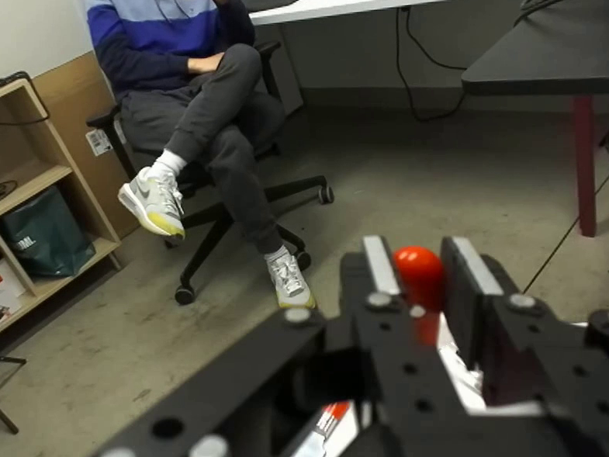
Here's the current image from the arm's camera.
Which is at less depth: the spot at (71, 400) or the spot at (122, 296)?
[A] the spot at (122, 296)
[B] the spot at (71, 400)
[B] the spot at (71, 400)
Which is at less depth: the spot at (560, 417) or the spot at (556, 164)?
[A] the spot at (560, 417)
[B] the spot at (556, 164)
[A] the spot at (560, 417)
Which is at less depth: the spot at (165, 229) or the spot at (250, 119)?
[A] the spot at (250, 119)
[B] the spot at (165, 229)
[B] the spot at (165, 229)
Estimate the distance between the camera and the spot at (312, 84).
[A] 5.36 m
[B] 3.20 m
[B] 3.20 m
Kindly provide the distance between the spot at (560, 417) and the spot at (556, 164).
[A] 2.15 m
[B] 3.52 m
[A] 2.15 m
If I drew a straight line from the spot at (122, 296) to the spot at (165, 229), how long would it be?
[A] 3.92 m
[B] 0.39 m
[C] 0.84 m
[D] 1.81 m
[C] 0.84 m
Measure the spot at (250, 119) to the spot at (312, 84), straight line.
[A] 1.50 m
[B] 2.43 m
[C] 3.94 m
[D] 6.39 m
[A] 1.50 m
